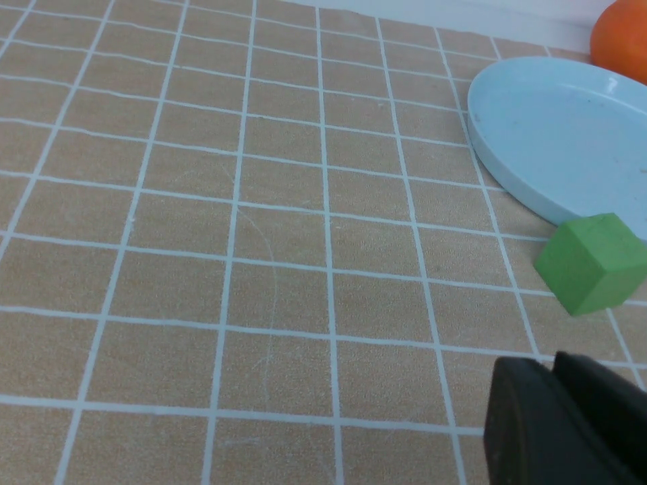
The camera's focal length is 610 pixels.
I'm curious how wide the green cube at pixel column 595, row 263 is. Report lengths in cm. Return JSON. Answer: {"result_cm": 4.6}
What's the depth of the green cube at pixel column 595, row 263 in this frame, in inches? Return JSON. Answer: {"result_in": 11.0}
